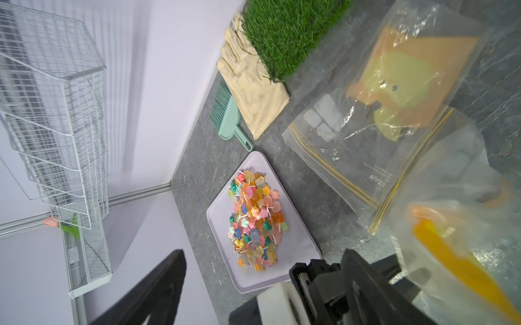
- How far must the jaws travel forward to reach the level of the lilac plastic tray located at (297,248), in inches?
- 8.0 in.
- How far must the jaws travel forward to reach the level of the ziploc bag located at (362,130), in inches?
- 7.8 in.
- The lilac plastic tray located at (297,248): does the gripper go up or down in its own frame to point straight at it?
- Down.
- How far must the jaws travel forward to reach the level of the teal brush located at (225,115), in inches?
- 16.5 in.
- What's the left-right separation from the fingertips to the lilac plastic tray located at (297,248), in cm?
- 7.4 cm to the right.
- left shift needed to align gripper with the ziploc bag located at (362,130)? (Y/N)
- N.
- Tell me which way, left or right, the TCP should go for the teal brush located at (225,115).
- Left.
